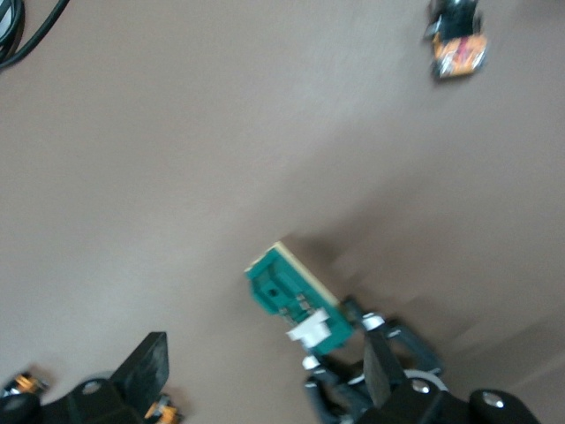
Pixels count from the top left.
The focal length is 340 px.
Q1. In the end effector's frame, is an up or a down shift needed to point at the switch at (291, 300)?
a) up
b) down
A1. b) down

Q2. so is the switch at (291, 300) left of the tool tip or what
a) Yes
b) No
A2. b) No

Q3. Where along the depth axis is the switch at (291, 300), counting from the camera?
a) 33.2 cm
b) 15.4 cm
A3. a) 33.2 cm

